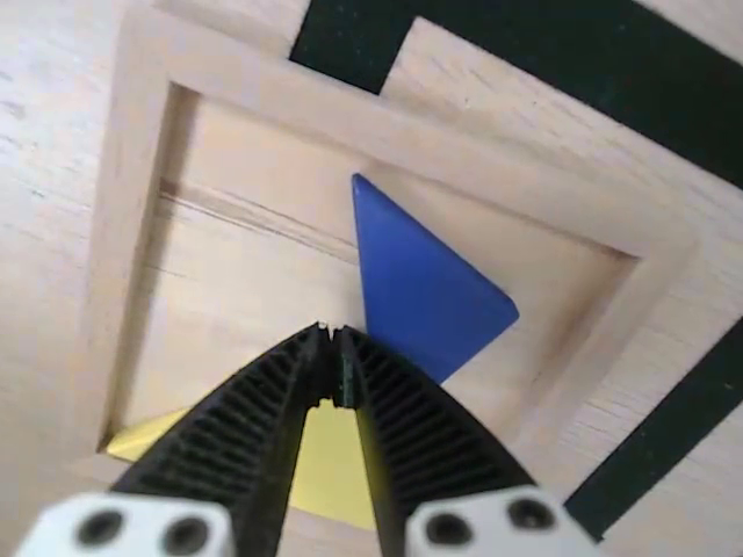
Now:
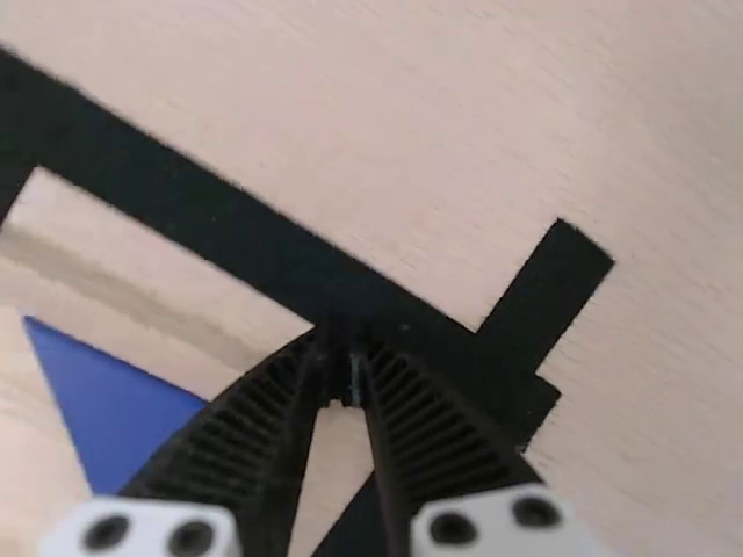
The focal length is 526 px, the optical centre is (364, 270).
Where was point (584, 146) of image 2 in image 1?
out of view
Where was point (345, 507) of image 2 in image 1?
[713, 339]
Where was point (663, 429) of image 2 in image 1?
out of view
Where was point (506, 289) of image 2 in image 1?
out of view
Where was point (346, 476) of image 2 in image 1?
[719, 311]
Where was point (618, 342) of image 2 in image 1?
out of view
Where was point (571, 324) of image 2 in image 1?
out of view
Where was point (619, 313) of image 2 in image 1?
out of view
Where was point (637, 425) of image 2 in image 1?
out of view
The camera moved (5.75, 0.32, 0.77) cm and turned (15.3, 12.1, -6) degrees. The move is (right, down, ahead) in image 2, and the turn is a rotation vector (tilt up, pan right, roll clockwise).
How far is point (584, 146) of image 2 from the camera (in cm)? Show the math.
In image 1: out of view, so can't triangulate
Depth ≈ 11.5 cm
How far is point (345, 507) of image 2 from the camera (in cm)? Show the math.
In image 1: (713, 339)
Lens distortion: small
Corrected for the turn = (713, 339) rotated by (-15.3, -12.1, 6) degrees = (575, 505)
Disparity in x = 575 - 345 = 230 px
Pixels from centre = 575 - 364 = 211 px
Depth = (focal length * move right - pixels from centre * move ahead) / disparity = (526 * 5.75 - 211 * 0.77) / 230 = (3024.5 - 162.47) / 230 = 2862.03 / 230 = 12.4 cm
